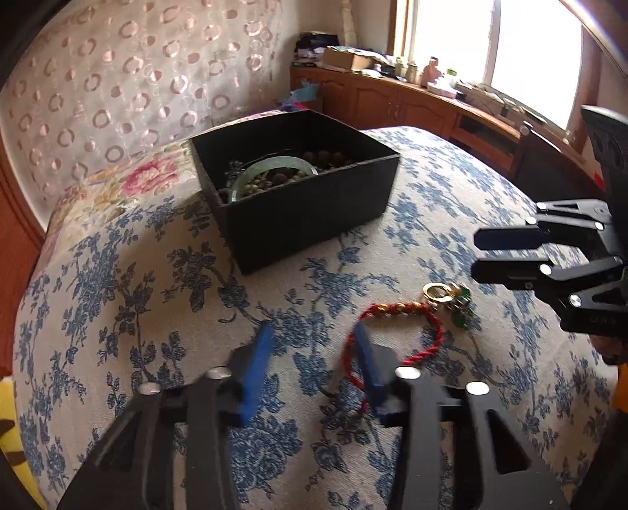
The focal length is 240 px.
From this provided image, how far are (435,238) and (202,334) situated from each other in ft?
0.60

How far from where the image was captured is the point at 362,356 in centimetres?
9.1

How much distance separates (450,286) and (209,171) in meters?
0.22

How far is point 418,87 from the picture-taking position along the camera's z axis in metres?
1.04

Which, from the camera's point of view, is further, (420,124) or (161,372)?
(420,124)

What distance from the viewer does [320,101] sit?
1531 mm

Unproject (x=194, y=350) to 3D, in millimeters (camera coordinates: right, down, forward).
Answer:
(-68, 48, 119)

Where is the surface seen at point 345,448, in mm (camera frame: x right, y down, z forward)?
(15, 87, 91)

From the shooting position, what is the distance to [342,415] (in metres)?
0.10

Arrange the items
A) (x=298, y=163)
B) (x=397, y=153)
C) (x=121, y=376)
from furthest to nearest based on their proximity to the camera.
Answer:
(x=298, y=163) > (x=397, y=153) > (x=121, y=376)

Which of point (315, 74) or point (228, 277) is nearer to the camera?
point (228, 277)

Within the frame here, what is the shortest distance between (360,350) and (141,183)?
3.408ft

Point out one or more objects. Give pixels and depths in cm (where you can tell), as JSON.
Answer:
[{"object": "jade bangle", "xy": [271, 167]}, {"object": "black box", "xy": [306, 208], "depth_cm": 13.7}, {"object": "floral cloth", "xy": [157, 283], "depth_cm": 14.6}]

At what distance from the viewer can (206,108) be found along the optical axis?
1.47 meters

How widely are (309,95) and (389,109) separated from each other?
0.65 m

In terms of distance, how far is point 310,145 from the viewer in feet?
0.75

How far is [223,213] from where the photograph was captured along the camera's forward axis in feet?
0.37

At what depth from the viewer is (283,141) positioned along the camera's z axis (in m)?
0.22
